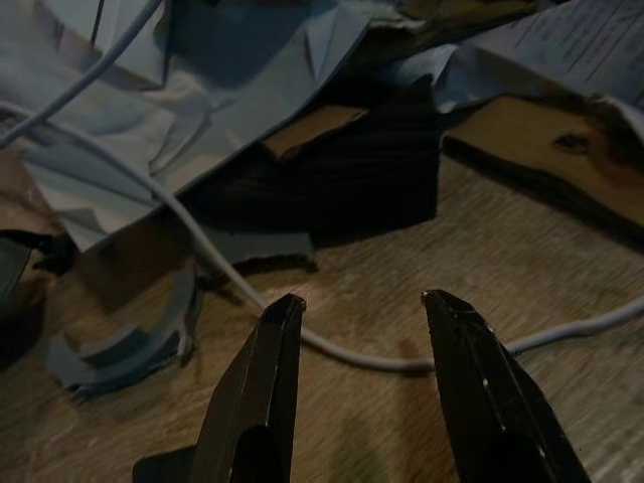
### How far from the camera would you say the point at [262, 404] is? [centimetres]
7.1

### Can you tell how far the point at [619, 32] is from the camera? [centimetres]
16.7

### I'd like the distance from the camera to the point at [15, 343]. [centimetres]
18.7

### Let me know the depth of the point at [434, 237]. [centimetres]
16.6

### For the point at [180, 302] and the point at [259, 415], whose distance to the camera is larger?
point at [180, 302]

